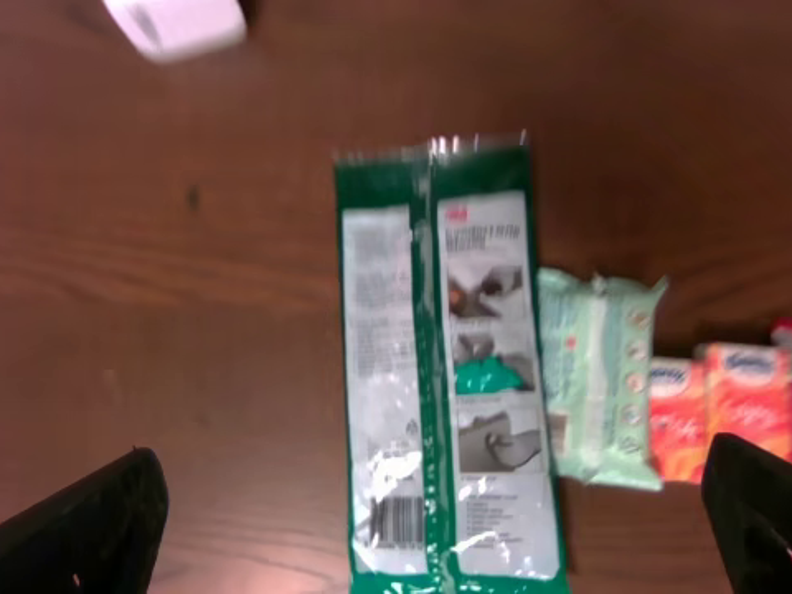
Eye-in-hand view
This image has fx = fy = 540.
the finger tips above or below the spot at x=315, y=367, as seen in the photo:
below
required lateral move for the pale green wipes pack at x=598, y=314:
right
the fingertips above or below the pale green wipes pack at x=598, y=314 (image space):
below
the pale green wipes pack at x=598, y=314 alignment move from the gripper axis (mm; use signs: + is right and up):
(107, -77)
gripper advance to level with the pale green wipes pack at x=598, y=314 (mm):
225
